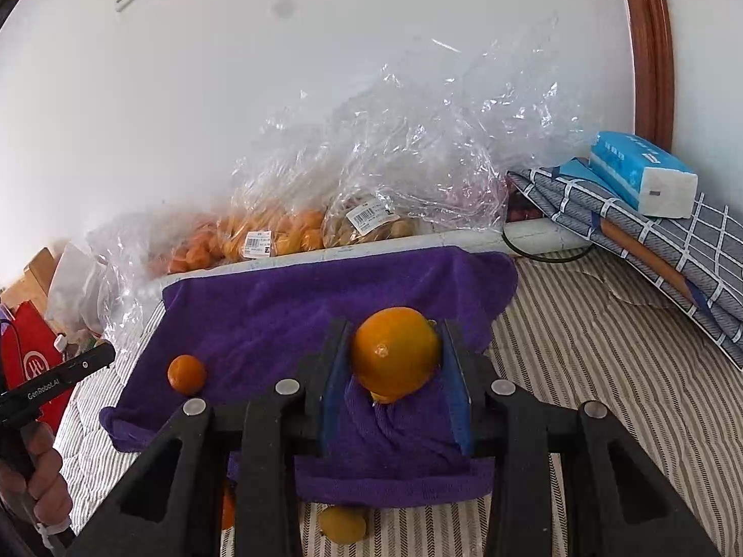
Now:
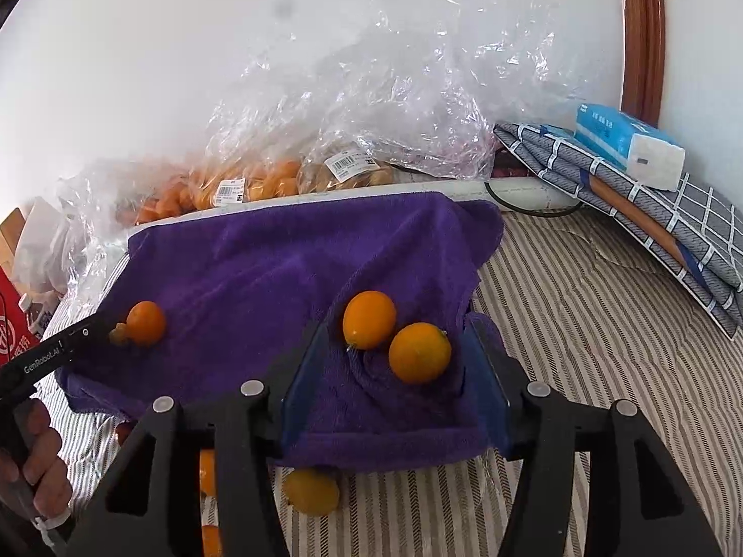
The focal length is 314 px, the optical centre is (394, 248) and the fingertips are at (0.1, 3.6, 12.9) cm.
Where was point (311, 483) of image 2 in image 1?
[341, 518]
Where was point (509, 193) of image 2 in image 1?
[524, 239]
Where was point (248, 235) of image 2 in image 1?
[279, 289]
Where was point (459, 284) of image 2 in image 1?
[474, 332]
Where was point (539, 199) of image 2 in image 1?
[553, 242]
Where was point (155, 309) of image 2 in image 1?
[194, 361]
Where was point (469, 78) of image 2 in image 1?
[478, 130]
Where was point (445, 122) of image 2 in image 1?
[459, 172]
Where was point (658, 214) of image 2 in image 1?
[668, 255]
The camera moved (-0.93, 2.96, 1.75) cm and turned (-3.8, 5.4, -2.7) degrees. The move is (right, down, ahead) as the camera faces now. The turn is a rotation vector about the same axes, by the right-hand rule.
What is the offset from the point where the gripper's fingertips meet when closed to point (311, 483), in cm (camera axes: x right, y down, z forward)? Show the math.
In image 1: (341, 518)
Lens distortion: too large to triangulate
Depth ≈ 11.5 cm
Right of the camera ≈ -4.0 cm
Down from the camera ≈ 11.3 cm
From the fingertips = (right, down, depth) - fingertips = (-4.0, 11.3, 11.5) - (0.1, 3.6, 12.9) = (-4.1, 7.7, -1.4) cm
Would the fingertips close on that exact spot? no
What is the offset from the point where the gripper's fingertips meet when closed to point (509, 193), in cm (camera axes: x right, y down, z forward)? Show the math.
In image 1: (524, 239)
Lens distortion: too large to triangulate
Depth ≈ 28.4 cm
Right of the camera ≈ 11.1 cm
Down from the camera ≈ -5.3 cm
From the fingertips = (right, down, depth) - fingertips = (11.1, -5.3, 28.4) - (0.1, 3.6, 12.9) = (11.0, -8.9, 15.5) cm
Would the fingertips close on that exact spot? no
